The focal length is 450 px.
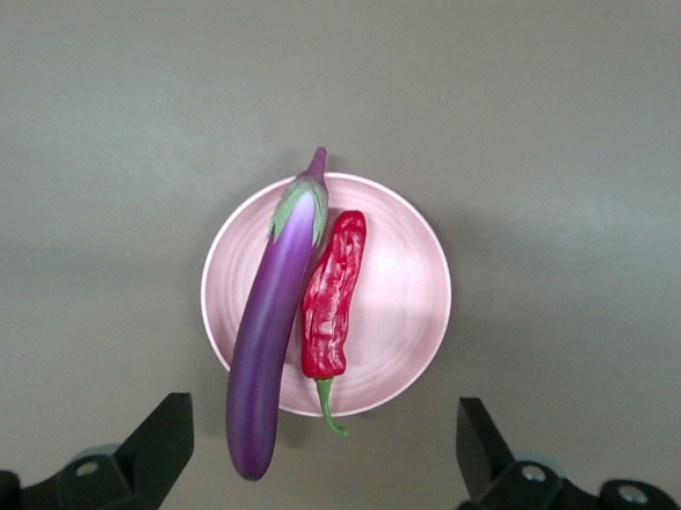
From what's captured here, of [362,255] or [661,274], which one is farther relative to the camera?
[661,274]

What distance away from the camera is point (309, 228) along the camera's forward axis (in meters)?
0.321

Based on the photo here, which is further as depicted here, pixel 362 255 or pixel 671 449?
pixel 671 449

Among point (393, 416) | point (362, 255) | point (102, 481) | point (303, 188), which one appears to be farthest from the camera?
point (393, 416)

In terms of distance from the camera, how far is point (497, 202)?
37.6 centimetres

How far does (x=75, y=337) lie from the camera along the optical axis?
38.7 cm

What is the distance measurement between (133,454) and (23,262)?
0.338 meters

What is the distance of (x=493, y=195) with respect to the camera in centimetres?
37.5

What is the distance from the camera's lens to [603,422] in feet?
1.318

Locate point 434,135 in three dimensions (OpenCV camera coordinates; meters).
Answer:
(0.078, -0.099, 0.369)

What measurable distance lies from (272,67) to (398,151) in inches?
4.80

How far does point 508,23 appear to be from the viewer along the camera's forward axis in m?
0.358

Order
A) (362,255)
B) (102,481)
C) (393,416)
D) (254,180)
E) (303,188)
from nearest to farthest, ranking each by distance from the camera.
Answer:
1. (102,481)
2. (303,188)
3. (362,255)
4. (254,180)
5. (393,416)

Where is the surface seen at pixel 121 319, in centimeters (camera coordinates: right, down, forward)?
(-18.6, 5.5, 38.5)

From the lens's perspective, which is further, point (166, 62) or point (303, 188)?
point (166, 62)

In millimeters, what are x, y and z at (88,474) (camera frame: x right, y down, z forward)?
(-57, 50, 104)

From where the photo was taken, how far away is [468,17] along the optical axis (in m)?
0.357

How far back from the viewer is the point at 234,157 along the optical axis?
369 millimetres

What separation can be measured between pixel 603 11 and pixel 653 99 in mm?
84

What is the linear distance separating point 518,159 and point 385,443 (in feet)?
0.898

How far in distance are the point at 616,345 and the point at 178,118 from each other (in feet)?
1.395

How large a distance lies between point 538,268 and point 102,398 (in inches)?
15.54

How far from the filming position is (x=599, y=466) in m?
0.407
